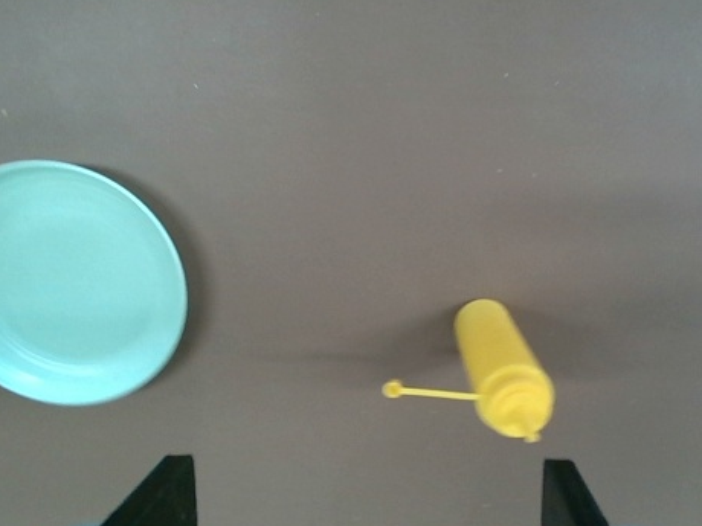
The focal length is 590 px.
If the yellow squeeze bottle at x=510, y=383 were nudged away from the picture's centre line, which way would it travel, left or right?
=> right
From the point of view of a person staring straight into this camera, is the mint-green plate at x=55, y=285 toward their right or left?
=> right
